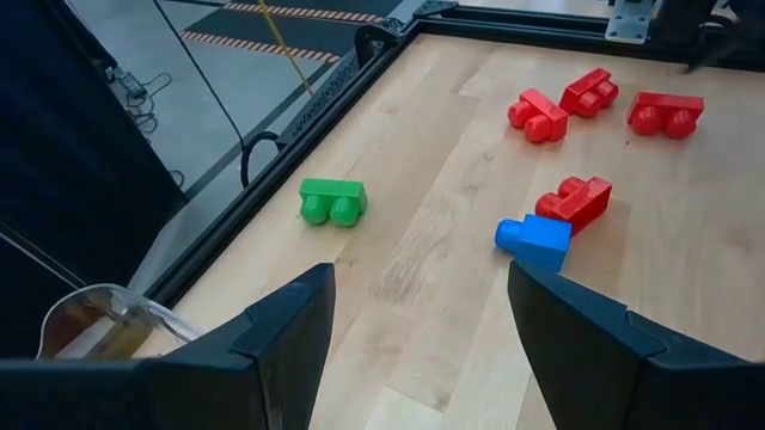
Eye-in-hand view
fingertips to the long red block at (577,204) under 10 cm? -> Nope.
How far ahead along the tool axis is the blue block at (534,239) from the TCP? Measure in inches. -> 7.9 in.
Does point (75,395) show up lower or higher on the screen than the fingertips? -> Lower.
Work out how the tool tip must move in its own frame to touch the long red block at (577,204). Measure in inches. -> Right: 6.2 in / down: 1.9 in / forward: 9.0 in.
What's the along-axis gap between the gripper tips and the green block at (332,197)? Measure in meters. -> 0.272 m.
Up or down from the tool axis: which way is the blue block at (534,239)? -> Down.
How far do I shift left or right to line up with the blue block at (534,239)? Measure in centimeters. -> Right: 11.3 cm.
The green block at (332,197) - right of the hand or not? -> Nope.
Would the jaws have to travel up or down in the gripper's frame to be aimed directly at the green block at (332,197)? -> Down.
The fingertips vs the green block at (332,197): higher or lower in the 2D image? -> Lower.
